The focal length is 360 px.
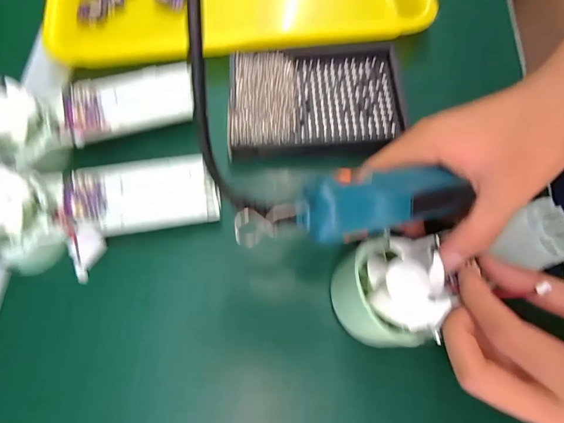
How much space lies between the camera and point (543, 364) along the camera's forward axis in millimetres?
185

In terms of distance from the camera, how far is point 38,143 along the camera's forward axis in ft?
0.84

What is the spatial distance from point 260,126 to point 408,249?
0.14m

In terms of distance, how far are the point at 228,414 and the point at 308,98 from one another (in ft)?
1.11

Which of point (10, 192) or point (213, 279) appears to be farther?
point (213, 279)

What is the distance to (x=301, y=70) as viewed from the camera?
30.6 cm

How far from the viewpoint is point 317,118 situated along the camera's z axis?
29.3 centimetres

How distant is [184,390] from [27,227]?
0.27 m

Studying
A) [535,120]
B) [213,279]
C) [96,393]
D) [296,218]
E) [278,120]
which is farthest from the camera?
[213,279]

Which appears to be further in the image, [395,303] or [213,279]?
[213,279]

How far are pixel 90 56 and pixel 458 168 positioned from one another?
290 mm

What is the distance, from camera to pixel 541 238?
0.899 ft

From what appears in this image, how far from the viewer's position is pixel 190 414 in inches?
15.31

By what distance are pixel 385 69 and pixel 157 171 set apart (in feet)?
0.66

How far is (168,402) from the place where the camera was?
1.297 ft

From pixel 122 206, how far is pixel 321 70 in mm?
192

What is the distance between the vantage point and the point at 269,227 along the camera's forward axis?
182 millimetres

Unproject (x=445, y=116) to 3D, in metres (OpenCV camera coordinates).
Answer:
(0.104, -0.060, 0.238)

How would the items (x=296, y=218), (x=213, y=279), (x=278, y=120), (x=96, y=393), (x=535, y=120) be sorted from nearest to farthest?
(x=296, y=218)
(x=535, y=120)
(x=278, y=120)
(x=96, y=393)
(x=213, y=279)

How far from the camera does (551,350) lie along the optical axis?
0.19m

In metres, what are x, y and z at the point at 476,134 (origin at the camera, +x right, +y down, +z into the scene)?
(0.115, -0.046, 0.223)

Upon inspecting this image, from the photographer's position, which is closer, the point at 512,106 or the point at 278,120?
the point at 512,106

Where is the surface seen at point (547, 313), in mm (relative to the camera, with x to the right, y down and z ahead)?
(153, 59, 220)
